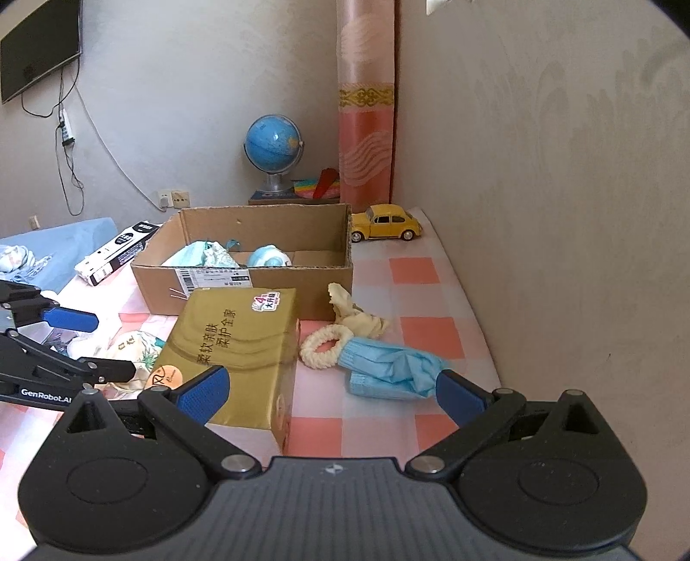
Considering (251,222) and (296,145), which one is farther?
(296,145)

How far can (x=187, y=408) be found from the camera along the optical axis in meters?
0.093

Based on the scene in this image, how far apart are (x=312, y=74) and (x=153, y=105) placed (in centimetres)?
68.3

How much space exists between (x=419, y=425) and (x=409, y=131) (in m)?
0.620

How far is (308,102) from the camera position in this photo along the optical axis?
1.065 m

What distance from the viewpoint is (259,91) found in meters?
1.029

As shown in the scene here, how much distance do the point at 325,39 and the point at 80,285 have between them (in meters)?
1.125

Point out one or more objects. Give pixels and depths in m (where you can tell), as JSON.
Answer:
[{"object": "cream fuzzy hair ring", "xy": [324, 345]}, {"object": "pouch", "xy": [134, 350], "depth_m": 0.255}, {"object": "cream crumpled cloth", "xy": [358, 315], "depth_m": 0.280}, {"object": "yellow toy car", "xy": [386, 222], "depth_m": 0.436}]

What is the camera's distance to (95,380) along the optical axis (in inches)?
6.53

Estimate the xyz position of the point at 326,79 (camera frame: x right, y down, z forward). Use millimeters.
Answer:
(-30, -812, 1008)

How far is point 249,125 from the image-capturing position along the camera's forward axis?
111.5 centimetres

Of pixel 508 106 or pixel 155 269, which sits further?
pixel 155 269

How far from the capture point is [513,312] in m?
0.243

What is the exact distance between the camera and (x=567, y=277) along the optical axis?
16.9 cm

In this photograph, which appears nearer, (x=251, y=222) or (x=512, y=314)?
(x=512, y=314)

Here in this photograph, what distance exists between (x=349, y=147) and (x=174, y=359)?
0.750 m

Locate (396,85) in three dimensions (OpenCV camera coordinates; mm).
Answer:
(166, -565, 718)

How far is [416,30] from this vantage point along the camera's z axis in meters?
0.470
